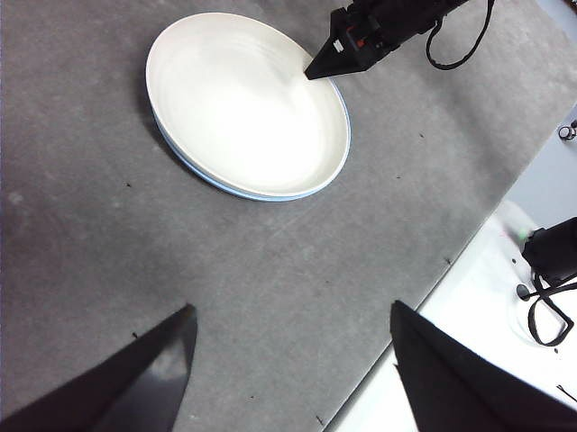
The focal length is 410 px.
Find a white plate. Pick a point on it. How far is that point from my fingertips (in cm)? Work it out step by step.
Where the fingertips would meet: at (298, 314), depth: about 12.3 cm
White plate: at (261, 130), depth: about 41.3 cm
Forward = object depth - fingertip depth = 41.3 - 12.3 = 29.0 cm
Right of the fingertips: about -3.5 cm
Down from the fingertips: about -11.6 cm
Straight-line distance = sqrt(forward^2 + right^2 + down^2) = sqrt(29.0^2 + (-3.5)^2 + (-11.6)^2) = 31.4 cm
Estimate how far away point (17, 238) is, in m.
0.295
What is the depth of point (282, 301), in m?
0.357
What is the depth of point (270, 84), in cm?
44.1
